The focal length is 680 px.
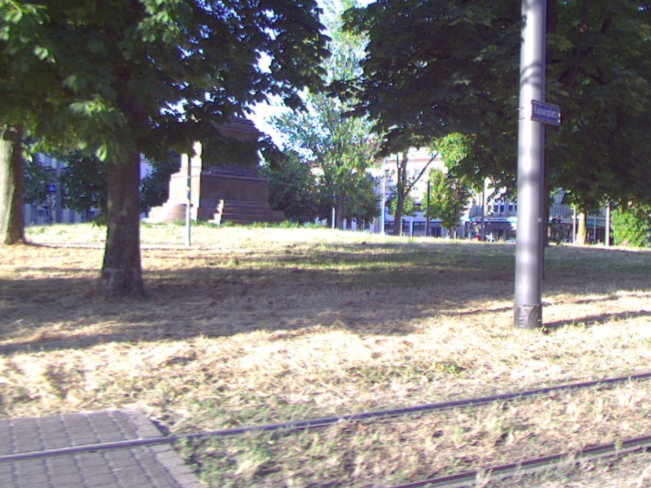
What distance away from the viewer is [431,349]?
7555 millimetres

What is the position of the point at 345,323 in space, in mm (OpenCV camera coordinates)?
(261, 966, 8652)

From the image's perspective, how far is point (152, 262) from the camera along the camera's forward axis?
14.5 metres

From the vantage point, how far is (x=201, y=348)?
7.05m

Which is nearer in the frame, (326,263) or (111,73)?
(111,73)

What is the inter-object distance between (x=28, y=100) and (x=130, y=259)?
3661 millimetres

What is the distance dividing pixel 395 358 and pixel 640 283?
8580 mm

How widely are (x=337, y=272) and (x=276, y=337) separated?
6.32 metres

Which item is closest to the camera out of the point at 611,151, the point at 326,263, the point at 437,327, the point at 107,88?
the point at 107,88

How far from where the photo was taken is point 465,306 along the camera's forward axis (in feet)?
33.8

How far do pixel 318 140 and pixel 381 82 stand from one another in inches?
2073

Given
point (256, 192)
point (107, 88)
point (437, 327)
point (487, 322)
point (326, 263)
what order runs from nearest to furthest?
point (107, 88)
point (437, 327)
point (487, 322)
point (326, 263)
point (256, 192)

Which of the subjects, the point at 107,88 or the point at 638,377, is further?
the point at 107,88

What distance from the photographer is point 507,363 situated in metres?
7.43

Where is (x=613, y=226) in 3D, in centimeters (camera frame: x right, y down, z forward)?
(2418, -145, 5612)

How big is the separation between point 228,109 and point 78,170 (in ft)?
169

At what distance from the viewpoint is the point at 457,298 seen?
11.1 metres

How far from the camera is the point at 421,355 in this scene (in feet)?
24.3

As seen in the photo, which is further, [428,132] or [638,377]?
[428,132]

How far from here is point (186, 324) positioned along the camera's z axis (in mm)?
8178

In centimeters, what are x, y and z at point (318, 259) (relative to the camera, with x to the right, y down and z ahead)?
(-15, 37, 1662)

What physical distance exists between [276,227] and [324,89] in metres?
20.8

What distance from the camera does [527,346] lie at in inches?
320
